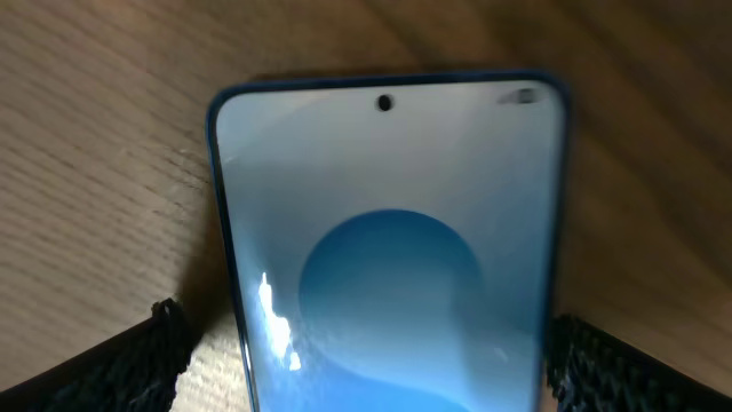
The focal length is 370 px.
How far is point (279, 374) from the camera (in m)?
0.10
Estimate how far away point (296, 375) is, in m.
0.10
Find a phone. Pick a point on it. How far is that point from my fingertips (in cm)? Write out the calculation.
Where the fingertips would meet: pixel (365, 338), depth ≈ 9.5 cm
Phone: pixel (387, 175), depth ≈ 8.6 cm
Forward = object depth - fingertip depth = 8.6 - 9.5 = -0.9 cm
Right of the fingertips ≈ 0.5 cm
Down from the fingertips ≈ -4.1 cm
Straight-line distance = sqrt(forward^2 + right^2 + down^2) = sqrt((-0.9)^2 + 0.5^2 + (-4.1)^2) = 4.2 cm
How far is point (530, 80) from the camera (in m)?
0.08
